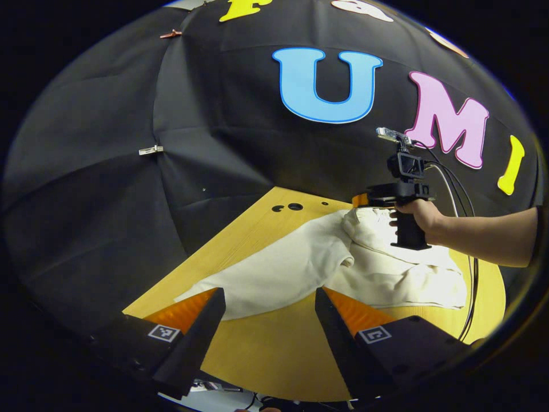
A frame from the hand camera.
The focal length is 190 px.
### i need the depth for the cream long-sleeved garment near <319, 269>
38.5 centimeters.

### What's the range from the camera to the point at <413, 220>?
22.6 centimeters.

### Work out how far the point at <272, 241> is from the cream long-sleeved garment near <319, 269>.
16.3 centimeters.

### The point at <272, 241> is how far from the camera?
49.7 centimeters.

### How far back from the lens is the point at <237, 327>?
24.8 centimeters.

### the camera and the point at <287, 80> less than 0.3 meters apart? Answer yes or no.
No.

